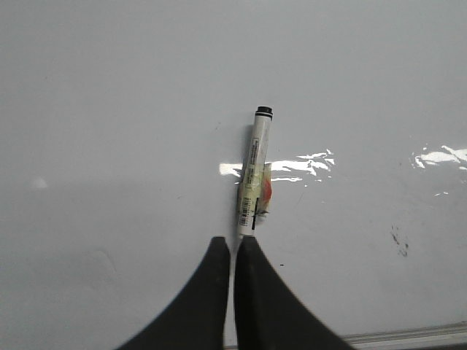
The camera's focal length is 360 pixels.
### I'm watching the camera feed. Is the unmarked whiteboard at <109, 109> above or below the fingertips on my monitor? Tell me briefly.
The unmarked whiteboard at <109, 109> appears above the fingertips in the image.

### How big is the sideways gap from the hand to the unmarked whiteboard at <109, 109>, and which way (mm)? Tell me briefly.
For the unmarked whiteboard at <109, 109>: 108 millimeters to the left.

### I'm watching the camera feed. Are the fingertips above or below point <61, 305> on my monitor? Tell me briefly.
The fingertips appear above point <61, 305> in the picture.

